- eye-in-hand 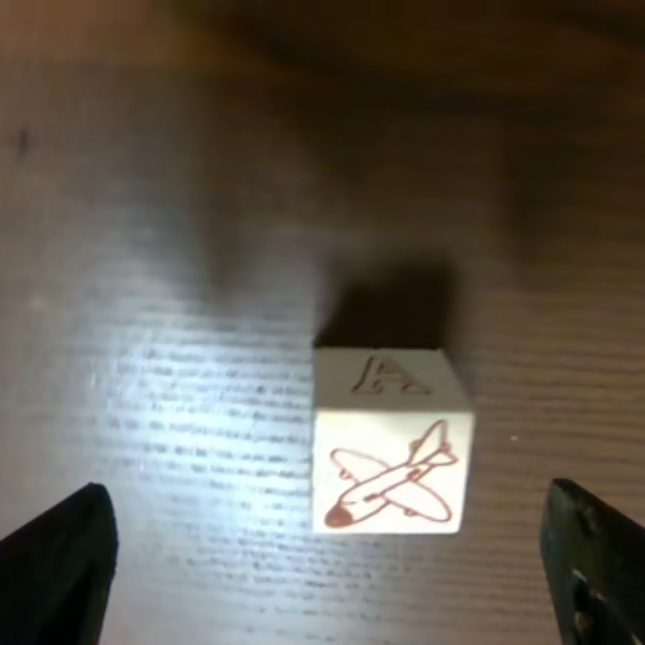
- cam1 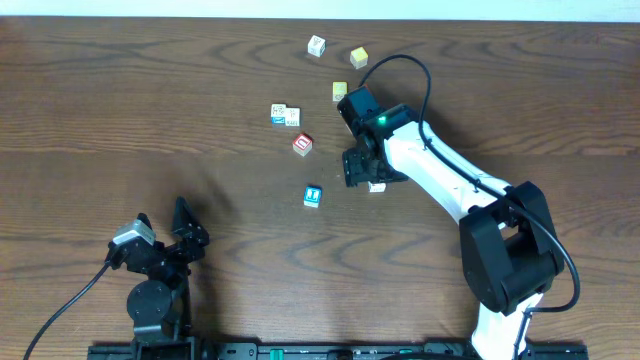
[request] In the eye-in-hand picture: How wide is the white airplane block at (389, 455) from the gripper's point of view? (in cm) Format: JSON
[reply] {"result_cm": 3.0}
